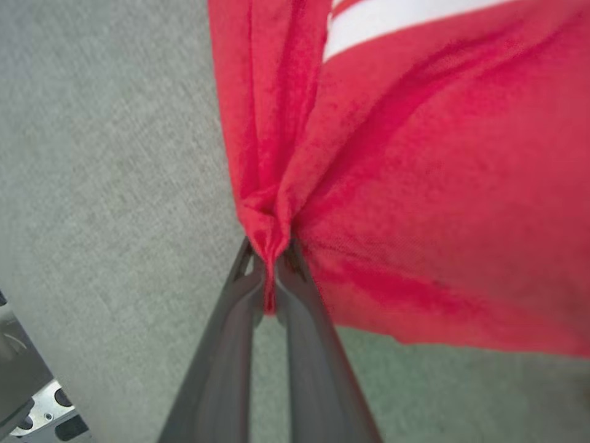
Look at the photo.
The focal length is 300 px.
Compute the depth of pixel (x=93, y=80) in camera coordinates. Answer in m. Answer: 0.094 metres.
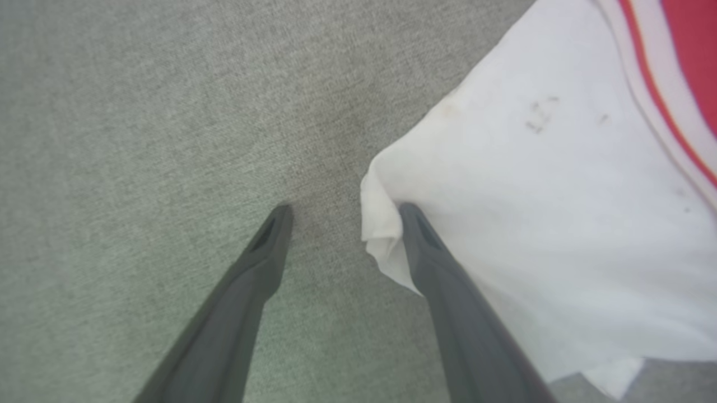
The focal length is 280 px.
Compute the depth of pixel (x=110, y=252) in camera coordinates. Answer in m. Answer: 0.107 metres.
